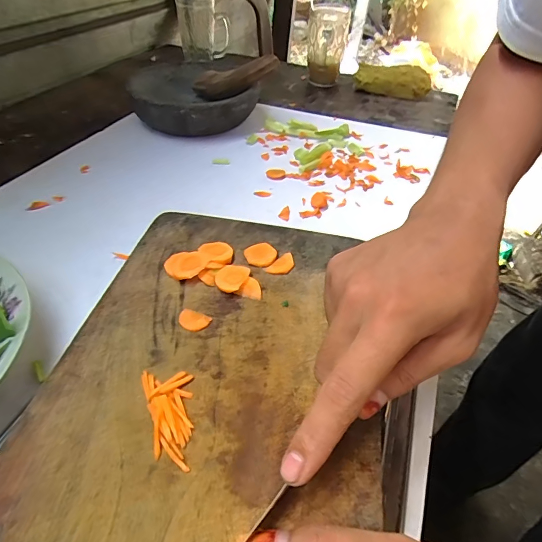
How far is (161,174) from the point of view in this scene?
493mm

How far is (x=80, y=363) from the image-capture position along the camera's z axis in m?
0.231

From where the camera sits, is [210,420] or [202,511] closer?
[202,511]

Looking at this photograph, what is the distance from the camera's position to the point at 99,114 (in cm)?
66.4

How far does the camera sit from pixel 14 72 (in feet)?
2.193

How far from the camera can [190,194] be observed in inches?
18.64

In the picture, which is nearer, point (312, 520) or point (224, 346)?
point (312, 520)

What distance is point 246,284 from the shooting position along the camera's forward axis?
10.98 inches

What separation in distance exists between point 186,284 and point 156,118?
378 millimetres

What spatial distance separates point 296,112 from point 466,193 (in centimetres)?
51.6

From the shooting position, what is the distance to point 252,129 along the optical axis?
66.3 centimetres

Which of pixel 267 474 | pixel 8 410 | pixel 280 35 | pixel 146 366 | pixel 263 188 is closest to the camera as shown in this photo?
pixel 267 474

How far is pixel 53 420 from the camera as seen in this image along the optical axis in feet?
0.678

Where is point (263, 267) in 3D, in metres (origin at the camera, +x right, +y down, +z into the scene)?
(-0.006, -0.003, 0.297)

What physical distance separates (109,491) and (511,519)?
3.537ft

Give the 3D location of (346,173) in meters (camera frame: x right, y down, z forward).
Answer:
(0.104, -0.135, 0.521)

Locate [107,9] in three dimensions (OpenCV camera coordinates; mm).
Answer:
(-353, -564, 816)

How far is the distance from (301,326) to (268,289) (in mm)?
40

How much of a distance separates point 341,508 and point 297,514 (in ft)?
0.072

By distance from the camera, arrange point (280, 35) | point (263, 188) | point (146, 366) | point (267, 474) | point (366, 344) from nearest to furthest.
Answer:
point (366, 344), point (267, 474), point (146, 366), point (263, 188), point (280, 35)

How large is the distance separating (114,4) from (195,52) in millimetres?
191

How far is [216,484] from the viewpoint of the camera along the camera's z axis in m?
0.188
